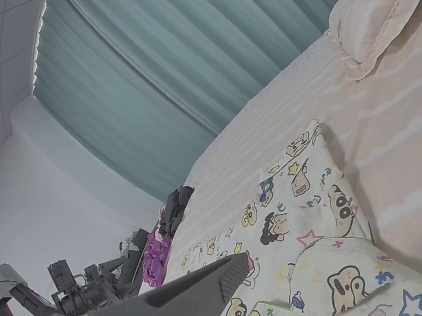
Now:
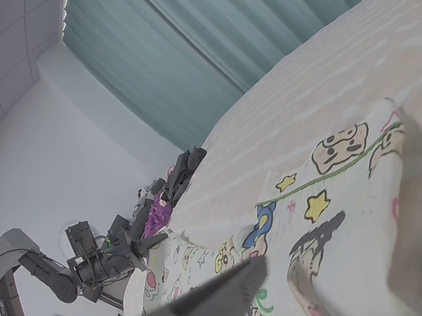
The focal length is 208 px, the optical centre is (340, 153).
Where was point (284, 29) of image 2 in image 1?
[246, 76]
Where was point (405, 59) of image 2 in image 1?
[326, 100]
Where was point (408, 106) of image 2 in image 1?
[325, 121]
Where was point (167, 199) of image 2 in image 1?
[164, 232]
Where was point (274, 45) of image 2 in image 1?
[239, 90]
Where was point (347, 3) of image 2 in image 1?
[298, 48]
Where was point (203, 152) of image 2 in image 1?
[191, 189]
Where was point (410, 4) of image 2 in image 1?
[335, 59]
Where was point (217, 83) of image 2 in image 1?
[189, 129]
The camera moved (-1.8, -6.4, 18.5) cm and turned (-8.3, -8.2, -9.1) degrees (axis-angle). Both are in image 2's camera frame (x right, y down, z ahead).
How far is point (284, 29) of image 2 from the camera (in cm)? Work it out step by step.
In image 1: (246, 76)
Lens distortion: too large to triangulate
Estimated depth ≈ 124.0 cm
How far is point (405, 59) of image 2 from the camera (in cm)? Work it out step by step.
In image 1: (326, 100)
Lens distortion: too large to triangulate
Estimated depth ≈ 20.2 cm
